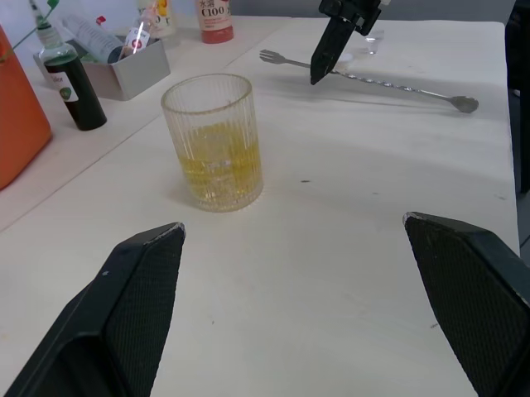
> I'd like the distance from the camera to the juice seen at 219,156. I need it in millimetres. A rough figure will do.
241 millimeters
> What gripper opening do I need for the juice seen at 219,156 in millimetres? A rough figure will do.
61 millimeters
